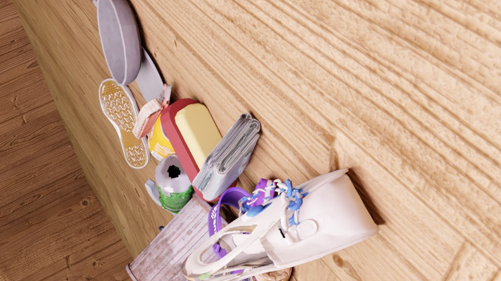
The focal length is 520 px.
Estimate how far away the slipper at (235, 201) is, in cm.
80.9
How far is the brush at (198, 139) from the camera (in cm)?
83.8
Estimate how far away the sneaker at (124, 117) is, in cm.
130.5
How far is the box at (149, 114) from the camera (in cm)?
97.8
